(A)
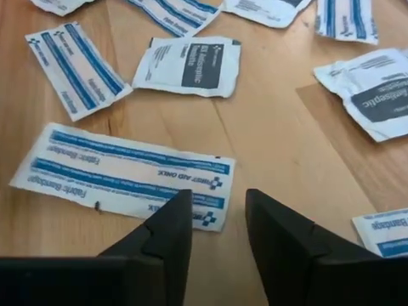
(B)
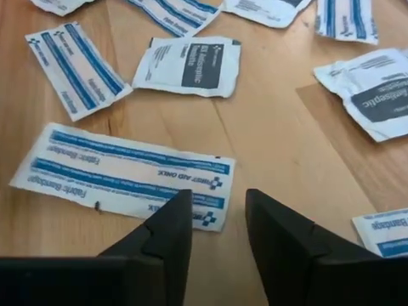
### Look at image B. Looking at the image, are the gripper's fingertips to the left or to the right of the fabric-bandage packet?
right

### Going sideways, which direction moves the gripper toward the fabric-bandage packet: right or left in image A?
left

